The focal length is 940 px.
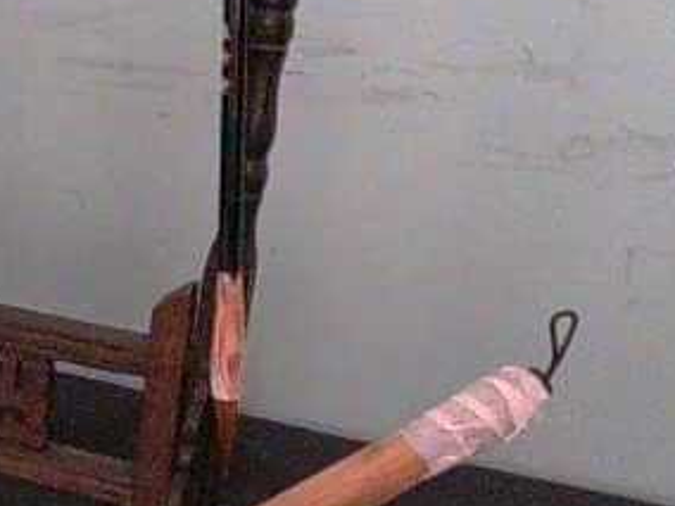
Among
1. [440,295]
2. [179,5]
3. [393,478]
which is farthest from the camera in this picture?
[440,295]

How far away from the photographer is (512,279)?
426 mm

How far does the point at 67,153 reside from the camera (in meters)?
0.434

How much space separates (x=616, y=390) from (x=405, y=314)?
3.89 inches

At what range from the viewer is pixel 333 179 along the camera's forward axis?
0.422m

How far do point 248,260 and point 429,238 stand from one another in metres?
0.178

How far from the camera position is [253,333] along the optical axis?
45.1 centimetres

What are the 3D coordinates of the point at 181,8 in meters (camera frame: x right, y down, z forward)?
(-0.068, -0.107, 0.406)

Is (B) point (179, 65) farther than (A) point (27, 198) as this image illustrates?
No

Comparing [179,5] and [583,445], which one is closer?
[179,5]

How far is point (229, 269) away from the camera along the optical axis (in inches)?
10.01

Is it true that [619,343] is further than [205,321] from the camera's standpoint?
Yes

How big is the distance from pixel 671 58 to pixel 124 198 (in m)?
0.241

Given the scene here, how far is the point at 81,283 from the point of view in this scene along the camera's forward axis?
45.4cm

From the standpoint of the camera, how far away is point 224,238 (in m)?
0.252

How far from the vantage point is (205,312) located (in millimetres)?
261

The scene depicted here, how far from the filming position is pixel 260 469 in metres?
0.414

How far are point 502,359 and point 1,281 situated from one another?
0.248 m

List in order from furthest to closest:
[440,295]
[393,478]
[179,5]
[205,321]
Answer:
[440,295] > [179,5] > [205,321] > [393,478]

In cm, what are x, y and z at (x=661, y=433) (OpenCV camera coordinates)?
(14.3, 8.1, 44.0)

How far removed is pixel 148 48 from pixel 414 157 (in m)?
0.127

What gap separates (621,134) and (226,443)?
222 mm

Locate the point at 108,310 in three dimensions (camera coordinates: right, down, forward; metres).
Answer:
(-0.114, 0.029, 0.456)
